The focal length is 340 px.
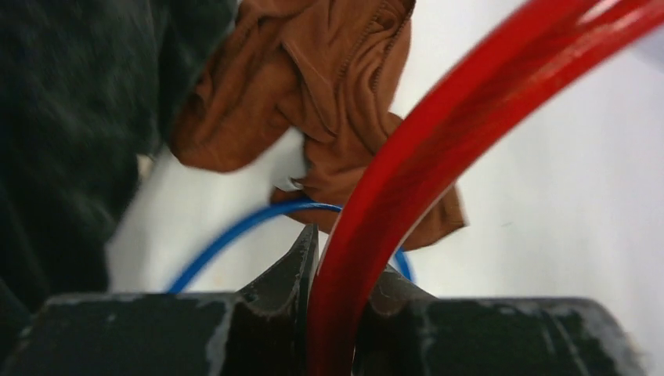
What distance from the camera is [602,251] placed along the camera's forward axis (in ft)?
1.53

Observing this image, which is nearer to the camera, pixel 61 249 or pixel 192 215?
pixel 61 249

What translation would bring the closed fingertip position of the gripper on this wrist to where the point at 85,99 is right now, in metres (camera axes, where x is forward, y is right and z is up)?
(0.009, -0.117, 0.061)

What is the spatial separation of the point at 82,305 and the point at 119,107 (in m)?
0.19

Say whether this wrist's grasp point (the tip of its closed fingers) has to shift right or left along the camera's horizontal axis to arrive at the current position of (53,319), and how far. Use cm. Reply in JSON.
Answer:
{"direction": "left", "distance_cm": 2.6}

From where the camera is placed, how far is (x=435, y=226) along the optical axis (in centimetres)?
35.4

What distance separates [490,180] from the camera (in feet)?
1.37

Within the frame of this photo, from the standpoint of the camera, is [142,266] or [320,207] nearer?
[142,266]

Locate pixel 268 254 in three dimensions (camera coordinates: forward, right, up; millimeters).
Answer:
(295, -60, -57)

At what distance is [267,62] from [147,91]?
4.87 inches

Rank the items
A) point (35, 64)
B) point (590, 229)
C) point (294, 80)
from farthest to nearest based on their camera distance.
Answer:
1. point (590, 229)
2. point (294, 80)
3. point (35, 64)

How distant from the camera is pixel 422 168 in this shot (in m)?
0.07

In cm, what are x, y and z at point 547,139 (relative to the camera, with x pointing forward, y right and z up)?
(47.8, 29.9, 7.2)

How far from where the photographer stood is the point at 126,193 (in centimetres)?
22.3

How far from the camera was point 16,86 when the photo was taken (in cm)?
12.5

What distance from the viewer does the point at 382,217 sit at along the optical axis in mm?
72

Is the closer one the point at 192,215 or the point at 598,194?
the point at 192,215

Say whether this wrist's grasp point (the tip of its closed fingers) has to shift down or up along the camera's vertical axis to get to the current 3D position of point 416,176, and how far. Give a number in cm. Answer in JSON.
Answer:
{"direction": "up", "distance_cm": 2.1}

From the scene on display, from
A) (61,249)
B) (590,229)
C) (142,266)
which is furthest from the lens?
(590,229)

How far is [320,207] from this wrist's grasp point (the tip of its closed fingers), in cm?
16.7

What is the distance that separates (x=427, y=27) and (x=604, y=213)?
0.37m

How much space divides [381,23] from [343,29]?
0.05 metres

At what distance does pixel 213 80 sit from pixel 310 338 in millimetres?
262

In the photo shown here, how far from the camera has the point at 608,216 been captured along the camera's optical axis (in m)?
0.49

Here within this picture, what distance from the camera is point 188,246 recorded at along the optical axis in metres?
0.27

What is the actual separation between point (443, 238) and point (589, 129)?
0.35m

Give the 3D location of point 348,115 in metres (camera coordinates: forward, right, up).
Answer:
(0.339, 0.011, 0.074)
